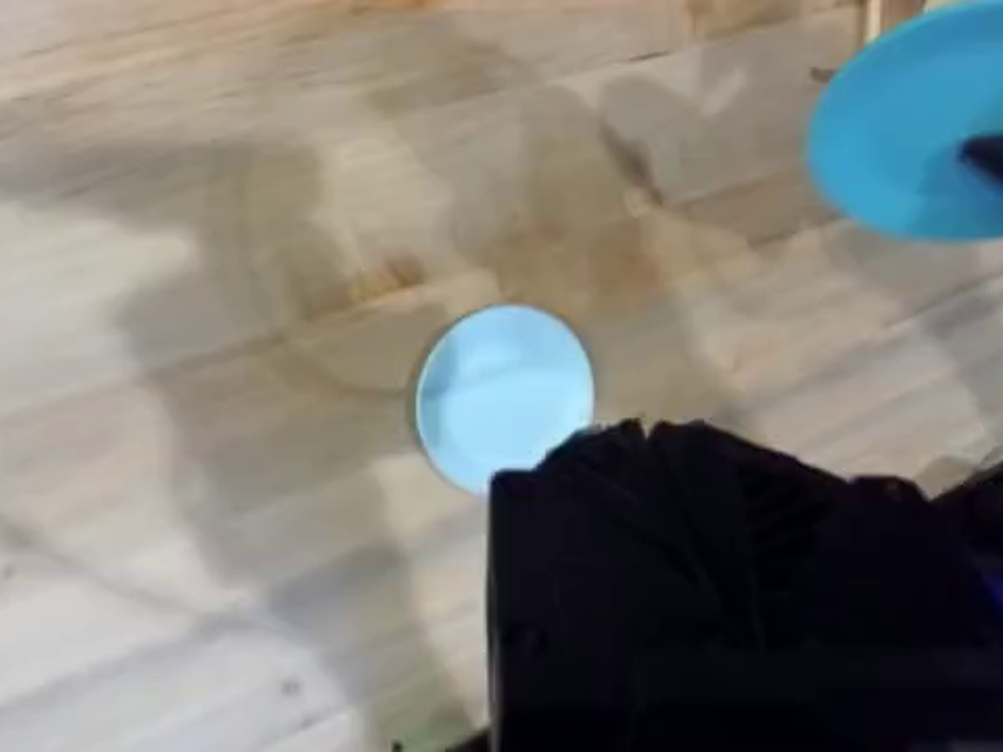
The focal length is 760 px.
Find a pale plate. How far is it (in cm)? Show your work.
Position in the image: (504, 391)
Endpoints: (420, 446), (576, 334)
Size in the image = sqrt((576 - 420)**2 + (446 - 334)**2) = 192 px
Actual size ~ 11.7 cm
Depth = focal length * actual size / size in the image = 760 * 11.7 / 192 = 46.3 cm
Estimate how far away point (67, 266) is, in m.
0.37
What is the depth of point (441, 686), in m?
0.48
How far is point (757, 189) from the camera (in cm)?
50.6
